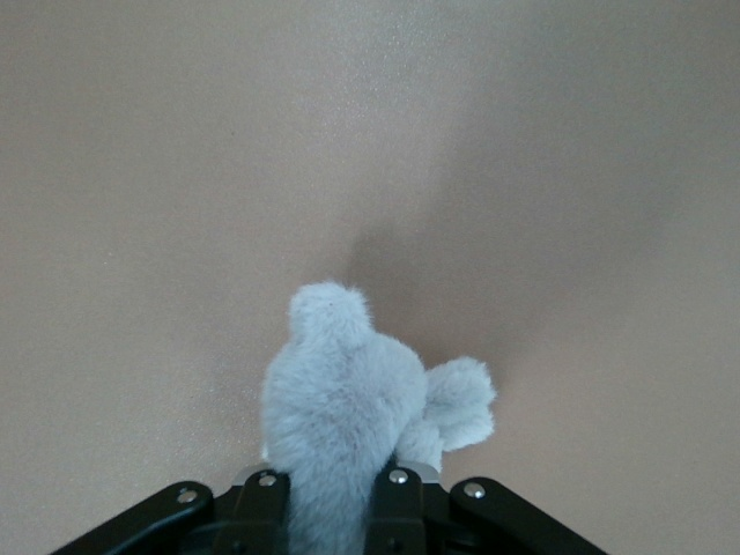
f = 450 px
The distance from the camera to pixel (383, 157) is 0.194 m.
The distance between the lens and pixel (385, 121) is 0.193 m.
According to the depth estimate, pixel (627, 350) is 0.202 m from the camera.
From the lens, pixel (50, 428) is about 0.198 m away.
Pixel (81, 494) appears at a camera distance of 0.200 m.
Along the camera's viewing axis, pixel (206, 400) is 0.200 m out.
